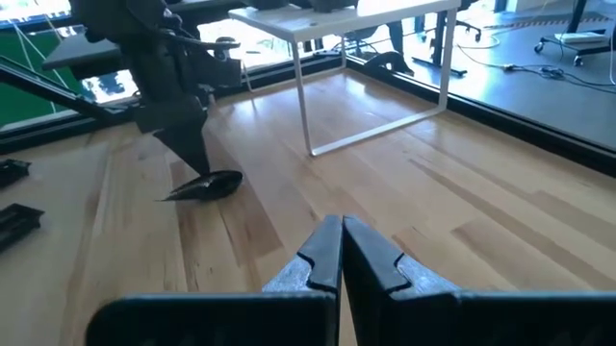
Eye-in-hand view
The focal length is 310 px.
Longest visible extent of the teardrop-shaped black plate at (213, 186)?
90 millimetres
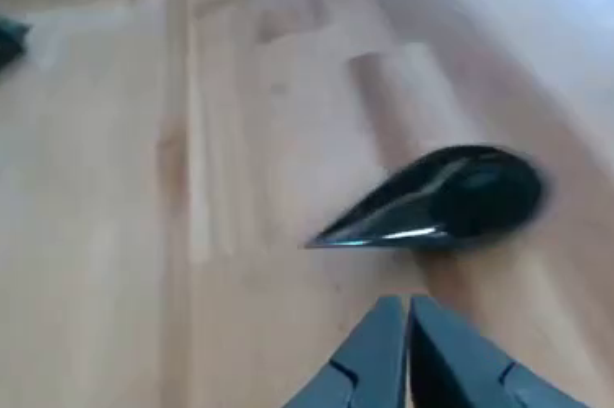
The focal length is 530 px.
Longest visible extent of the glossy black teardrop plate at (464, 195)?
72 millimetres
